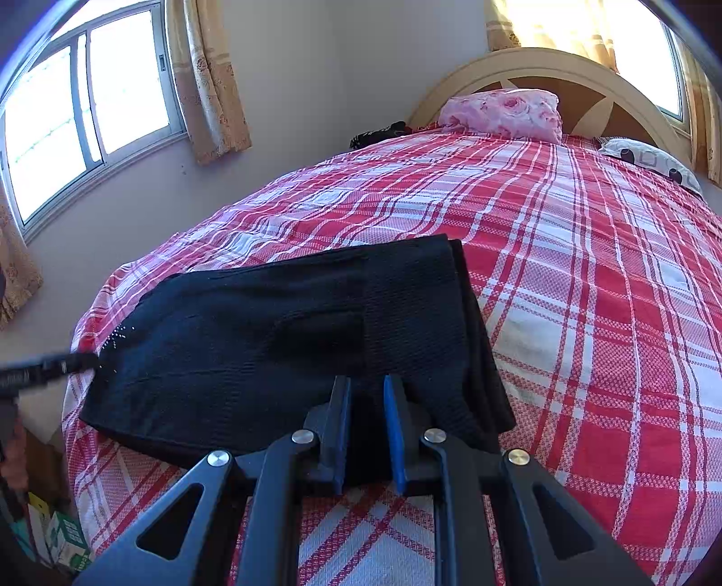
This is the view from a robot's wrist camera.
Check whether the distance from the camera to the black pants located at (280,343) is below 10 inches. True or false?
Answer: True
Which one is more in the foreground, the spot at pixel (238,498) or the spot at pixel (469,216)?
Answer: spot at pixel (238,498)
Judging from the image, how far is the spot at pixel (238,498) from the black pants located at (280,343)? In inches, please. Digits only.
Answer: 3.7
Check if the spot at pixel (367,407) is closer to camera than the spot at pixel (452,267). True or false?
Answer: True
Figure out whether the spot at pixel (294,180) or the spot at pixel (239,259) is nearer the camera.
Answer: spot at pixel (239,259)
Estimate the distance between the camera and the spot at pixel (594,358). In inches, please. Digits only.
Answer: 5.0
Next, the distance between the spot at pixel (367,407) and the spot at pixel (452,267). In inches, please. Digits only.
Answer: 3.3
